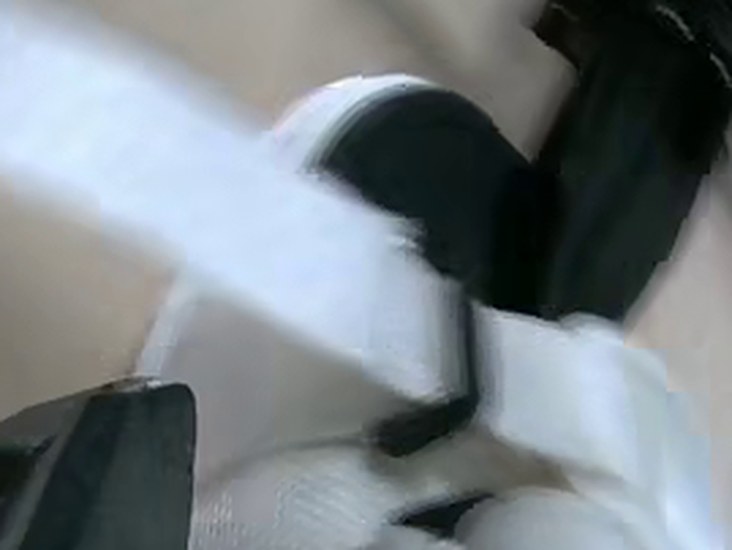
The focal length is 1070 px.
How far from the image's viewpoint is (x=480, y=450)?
12.3 cm

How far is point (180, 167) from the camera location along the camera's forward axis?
115 millimetres

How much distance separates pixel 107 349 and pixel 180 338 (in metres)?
0.012

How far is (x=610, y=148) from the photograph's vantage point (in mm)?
181

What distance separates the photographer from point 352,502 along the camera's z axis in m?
0.119

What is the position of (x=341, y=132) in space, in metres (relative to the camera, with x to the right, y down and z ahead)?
(-0.004, -0.022, 0.170)

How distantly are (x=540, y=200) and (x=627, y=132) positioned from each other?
0.063 feet

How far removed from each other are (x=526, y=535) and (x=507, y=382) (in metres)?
0.023

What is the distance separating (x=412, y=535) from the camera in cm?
11.4

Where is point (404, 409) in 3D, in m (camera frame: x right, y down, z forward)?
(0.005, 0.016, 0.124)

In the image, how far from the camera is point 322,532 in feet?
0.383

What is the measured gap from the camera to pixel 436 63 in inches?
8.94

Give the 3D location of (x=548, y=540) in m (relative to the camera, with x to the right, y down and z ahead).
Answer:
(0.019, 0.028, 0.111)

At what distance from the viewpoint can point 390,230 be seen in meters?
0.134

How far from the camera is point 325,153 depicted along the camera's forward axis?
16.8 cm

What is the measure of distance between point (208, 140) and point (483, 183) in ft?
0.255
